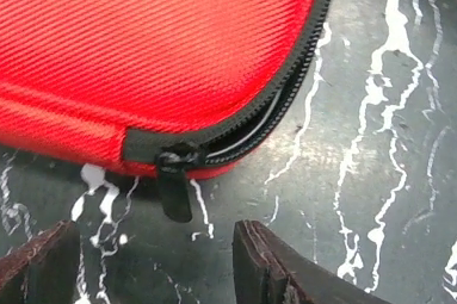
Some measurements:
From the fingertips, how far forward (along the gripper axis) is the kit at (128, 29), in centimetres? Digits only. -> 5.0
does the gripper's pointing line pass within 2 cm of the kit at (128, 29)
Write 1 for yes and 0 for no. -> 0
